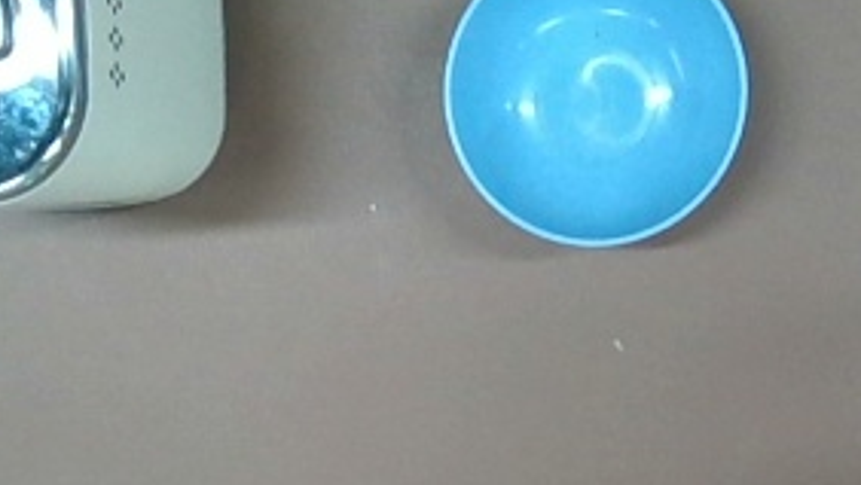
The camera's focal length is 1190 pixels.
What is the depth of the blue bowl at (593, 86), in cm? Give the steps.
True size ≈ 13.7 cm
Edges: (447, 91), (746, 91)
Apparent size = 746 - 447 = 299 px
Depth = focal length * true size / apparent size = 1190 * 13.7 / 299 = 54.5 cm
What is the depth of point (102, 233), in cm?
60.2
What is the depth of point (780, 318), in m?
0.60
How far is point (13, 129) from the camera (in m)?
0.42
